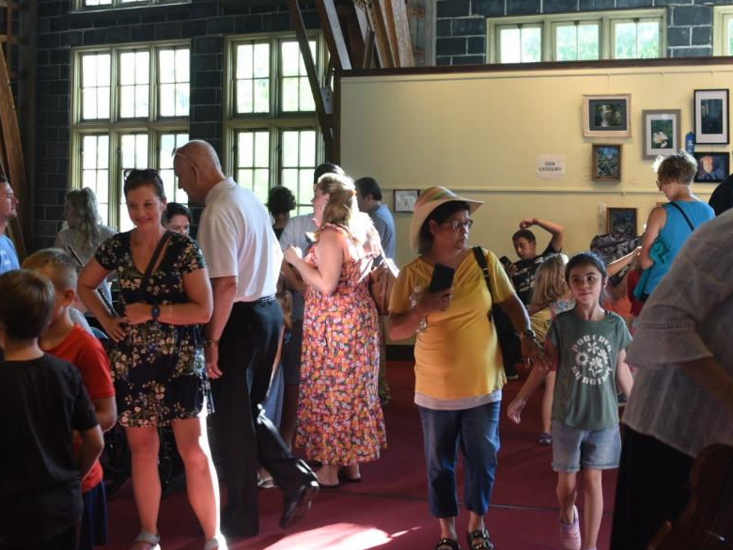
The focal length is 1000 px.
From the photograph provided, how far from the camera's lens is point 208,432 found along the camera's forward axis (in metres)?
4.73

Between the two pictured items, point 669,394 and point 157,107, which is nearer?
point 669,394

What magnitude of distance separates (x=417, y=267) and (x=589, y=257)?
2.39 ft

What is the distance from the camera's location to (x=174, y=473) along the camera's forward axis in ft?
17.3

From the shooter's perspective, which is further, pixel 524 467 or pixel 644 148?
pixel 644 148

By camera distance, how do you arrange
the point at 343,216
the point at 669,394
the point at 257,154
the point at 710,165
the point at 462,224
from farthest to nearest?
the point at 257,154 → the point at 710,165 → the point at 343,216 → the point at 462,224 → the point at 669,394

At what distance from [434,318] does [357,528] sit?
4.08ft

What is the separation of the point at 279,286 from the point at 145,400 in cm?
196

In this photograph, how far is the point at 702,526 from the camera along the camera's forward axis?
222 centimetres

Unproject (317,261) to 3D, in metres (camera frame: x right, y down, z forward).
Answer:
(-0.25, -0.07, 5.07)

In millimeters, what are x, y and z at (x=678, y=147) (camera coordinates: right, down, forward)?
(2834, -1159, 9012)

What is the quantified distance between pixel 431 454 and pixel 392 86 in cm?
632

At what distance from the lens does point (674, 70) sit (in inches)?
354

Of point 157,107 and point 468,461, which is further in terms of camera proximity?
point 157,107

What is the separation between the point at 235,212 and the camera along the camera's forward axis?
411cm

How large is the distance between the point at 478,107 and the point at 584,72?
41.2 inches

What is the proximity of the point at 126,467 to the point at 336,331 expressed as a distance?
128 cm

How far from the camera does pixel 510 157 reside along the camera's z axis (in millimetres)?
9463

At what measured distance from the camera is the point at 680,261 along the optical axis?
2353 mm

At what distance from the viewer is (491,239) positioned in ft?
31.3

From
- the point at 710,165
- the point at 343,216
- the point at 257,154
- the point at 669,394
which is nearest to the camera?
the point at 669,394

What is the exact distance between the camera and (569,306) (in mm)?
6187

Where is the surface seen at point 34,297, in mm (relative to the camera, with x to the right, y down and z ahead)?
(-914, 62, 2768)
